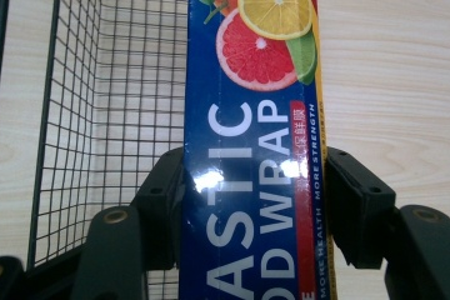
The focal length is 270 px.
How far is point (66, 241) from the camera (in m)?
0.212
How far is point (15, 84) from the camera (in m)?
0.218
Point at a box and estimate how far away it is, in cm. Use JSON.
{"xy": [258, 244], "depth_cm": 7.1}
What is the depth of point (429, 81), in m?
0.280
